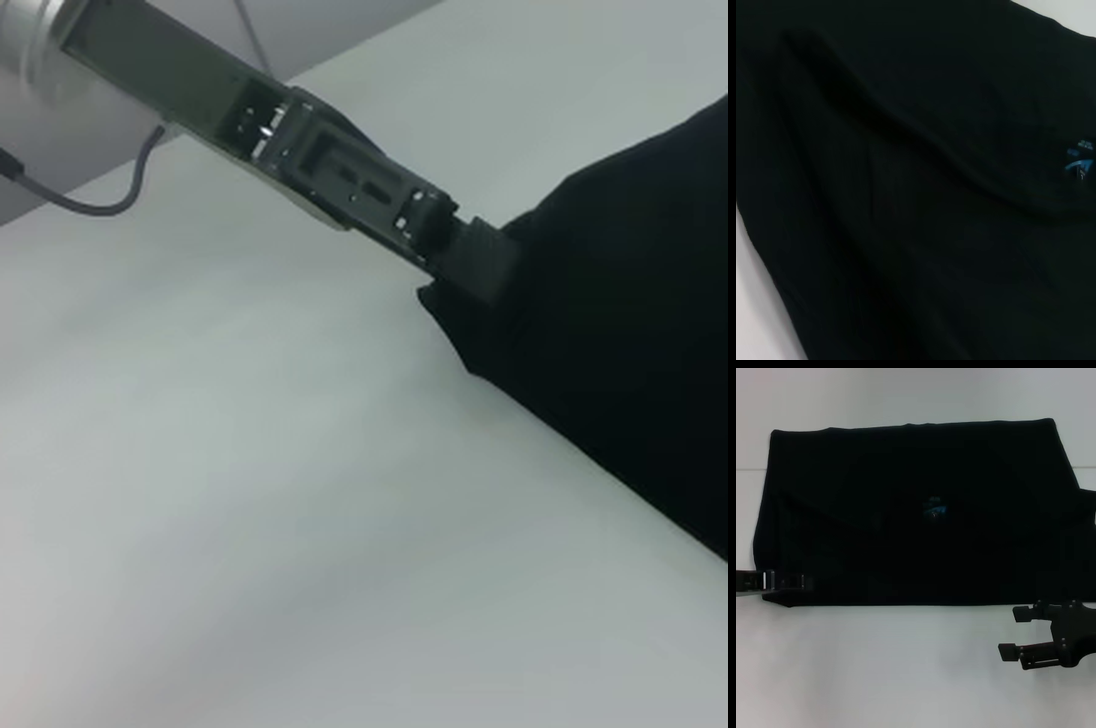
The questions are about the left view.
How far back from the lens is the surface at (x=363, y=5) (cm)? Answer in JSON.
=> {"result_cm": 83.1}
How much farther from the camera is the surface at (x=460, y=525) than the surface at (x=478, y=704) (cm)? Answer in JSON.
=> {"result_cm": 5.8}
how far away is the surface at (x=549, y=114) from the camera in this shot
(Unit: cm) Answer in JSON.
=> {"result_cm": 60.9}
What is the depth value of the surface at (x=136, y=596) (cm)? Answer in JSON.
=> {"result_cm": 43.3}
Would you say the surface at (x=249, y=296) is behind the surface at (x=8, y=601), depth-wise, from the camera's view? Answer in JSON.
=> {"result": true}
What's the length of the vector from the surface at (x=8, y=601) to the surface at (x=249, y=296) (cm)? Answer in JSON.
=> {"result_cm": 16.2}
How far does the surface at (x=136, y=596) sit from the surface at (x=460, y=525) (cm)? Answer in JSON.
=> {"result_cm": 9.9}
